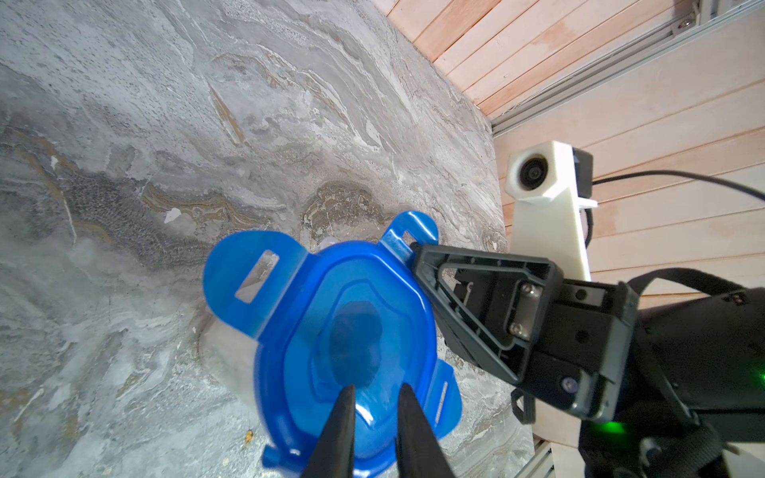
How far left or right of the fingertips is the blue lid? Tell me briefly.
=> 1.9cm to the left, more or less.
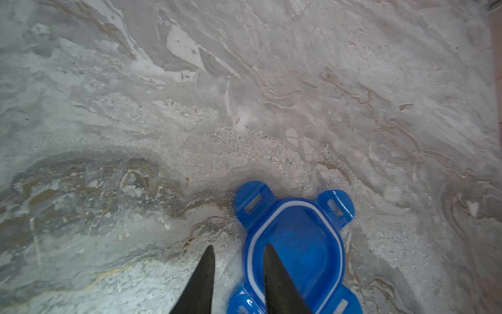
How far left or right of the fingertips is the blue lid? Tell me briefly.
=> 4.9cm to the right, more or less.
